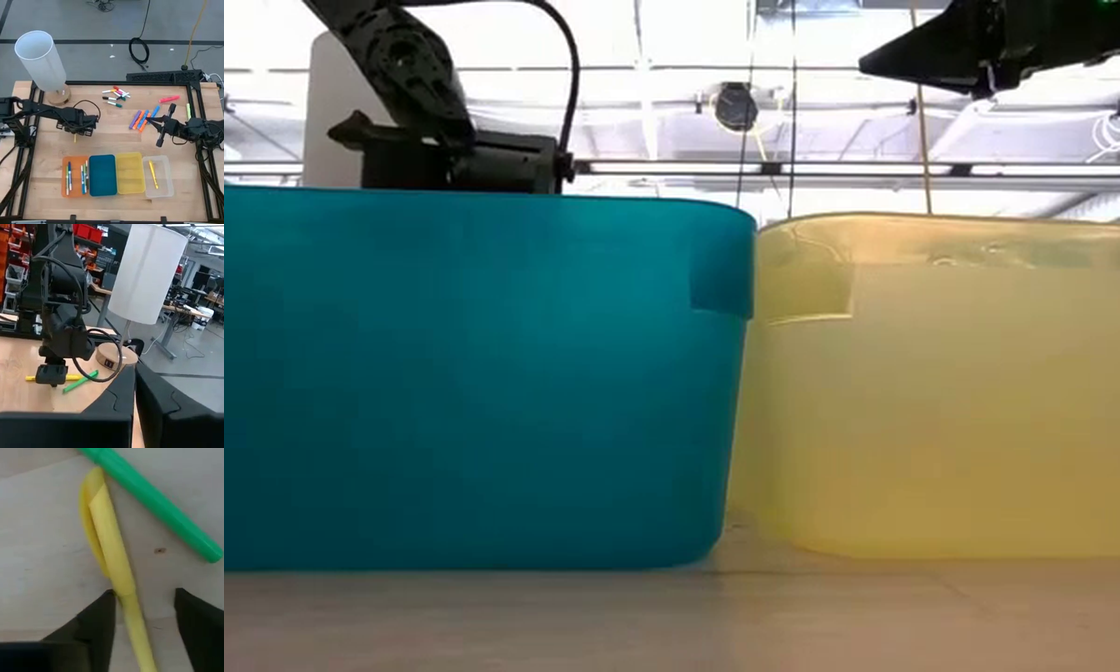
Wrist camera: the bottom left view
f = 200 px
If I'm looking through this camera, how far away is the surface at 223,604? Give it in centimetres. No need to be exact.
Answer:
11
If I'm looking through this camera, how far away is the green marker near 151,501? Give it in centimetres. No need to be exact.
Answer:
9
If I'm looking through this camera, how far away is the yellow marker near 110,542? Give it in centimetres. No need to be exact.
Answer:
10
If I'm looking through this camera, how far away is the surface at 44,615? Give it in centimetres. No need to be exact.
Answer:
14
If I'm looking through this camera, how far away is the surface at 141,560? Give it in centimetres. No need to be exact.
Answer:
11
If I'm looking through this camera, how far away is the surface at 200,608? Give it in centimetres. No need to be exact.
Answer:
8
